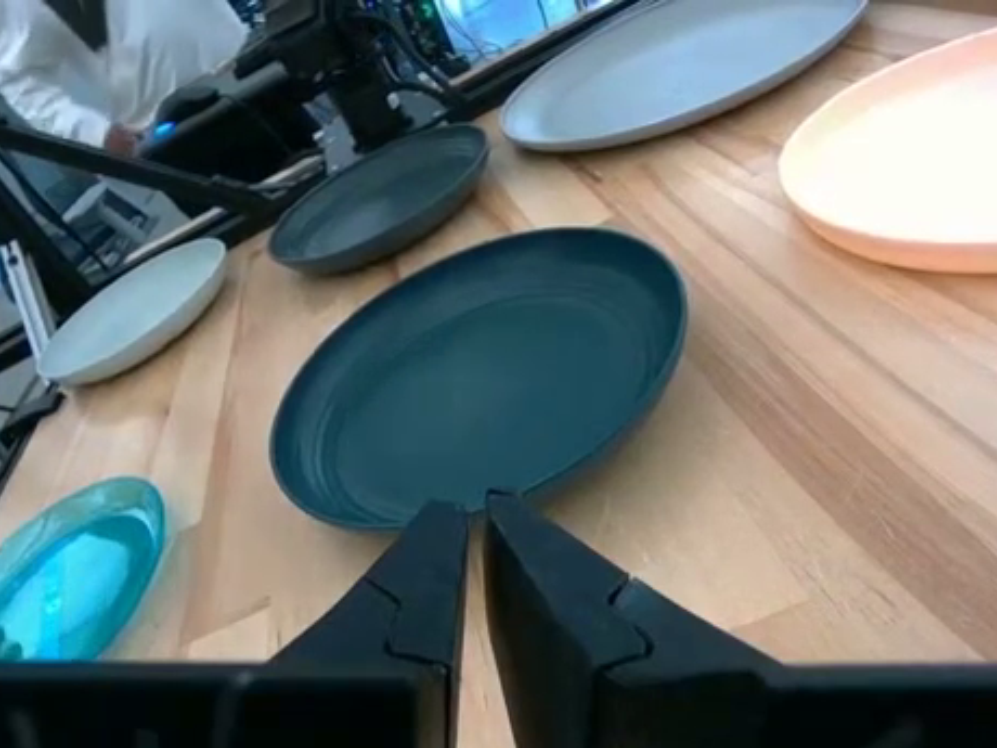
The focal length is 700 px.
* **approach-axis distance from the jaw tips to the dark teal plate @ (473, 374) (metres):** 0.24
